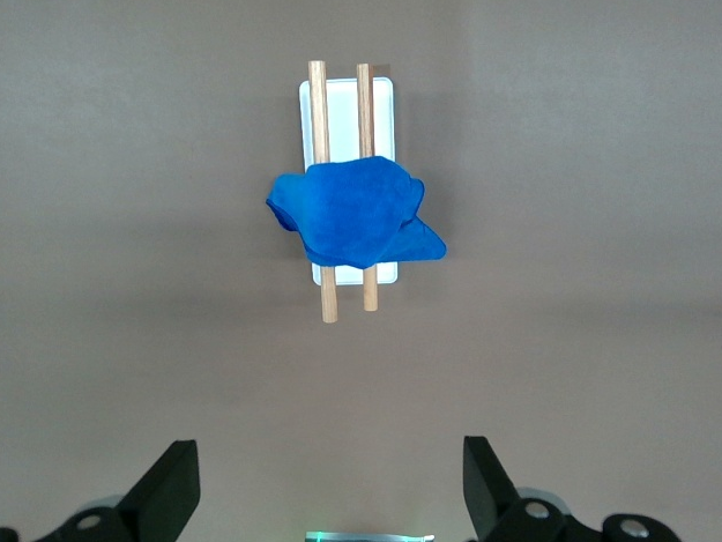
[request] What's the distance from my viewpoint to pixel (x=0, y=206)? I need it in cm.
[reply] 55.4
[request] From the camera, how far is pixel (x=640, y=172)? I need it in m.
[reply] 0.526
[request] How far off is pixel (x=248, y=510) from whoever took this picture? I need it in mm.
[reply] 663
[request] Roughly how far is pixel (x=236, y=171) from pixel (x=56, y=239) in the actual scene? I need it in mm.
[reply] 251
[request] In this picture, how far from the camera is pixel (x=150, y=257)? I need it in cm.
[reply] 56.7
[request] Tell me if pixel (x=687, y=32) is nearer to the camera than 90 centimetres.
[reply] Yes.
